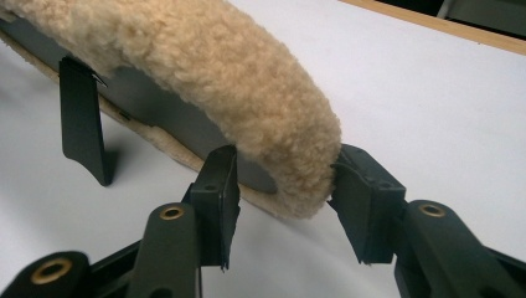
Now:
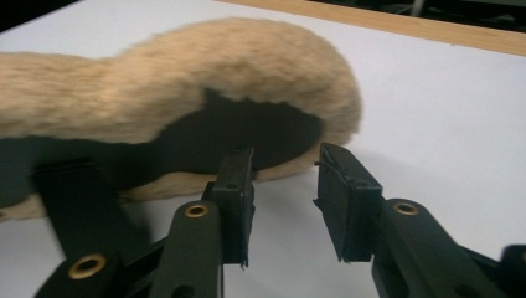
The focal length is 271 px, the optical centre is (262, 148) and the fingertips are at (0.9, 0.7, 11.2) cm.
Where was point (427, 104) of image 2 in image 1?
[451, 86]
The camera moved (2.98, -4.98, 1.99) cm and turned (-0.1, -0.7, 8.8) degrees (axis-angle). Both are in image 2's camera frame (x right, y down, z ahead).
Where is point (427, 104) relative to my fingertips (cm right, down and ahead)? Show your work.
Match in image 1: (451, 86)
Lens distortion: small
Without the rotation = (451, 86) rotated by (0.1, 0.7, -8.8) degrees = (444, 56)
Parallax in y = 56 − 104 = -48 px
Pixels from centre = 56 − 148 = -92 px
Depth = (focal length × move down − pixels from centre × move ahead) ÷ parallax = (271 × (-4.98) − (-92) × 1.99) ÷ (-48) = (-1349.58 − (-183.08)) ÷ (-48) = -1166.5 ÷ (-48) = 24.3 cm
Right of the camera = (x − centre x) × depth ÷ focal length = (427 − 262) × 24.3 ÷ 271 = 14.8 cm
Down from the camera = (y − centre y) × depth ÷ focal length = (104 − 148) × 24.3 ÷ 271 = -3.9 cm
From the fingertips = (right, down, depth) − fingertips = (14.8, -3.9, 24.3) − (0.9, 0.7, 11.2) = (13.9, -4.6, 13.1) cm
Would the fingertips close on that exact spot? no
